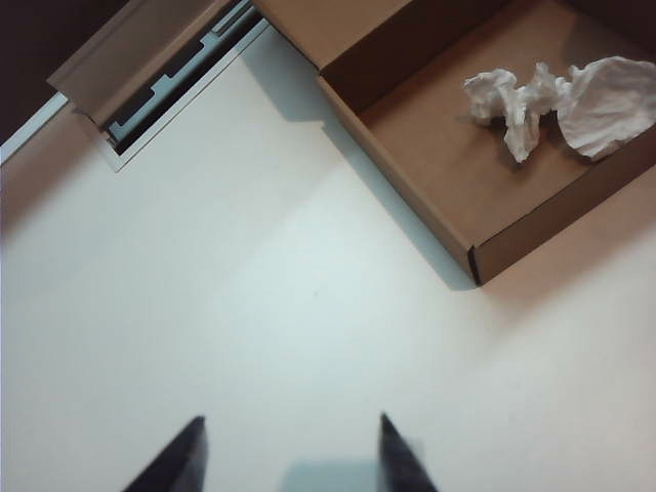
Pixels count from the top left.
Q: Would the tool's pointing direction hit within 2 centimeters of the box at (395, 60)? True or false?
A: false
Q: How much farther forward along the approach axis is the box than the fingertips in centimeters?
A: 33.3 centimeters
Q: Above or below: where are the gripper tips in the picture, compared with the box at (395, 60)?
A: below
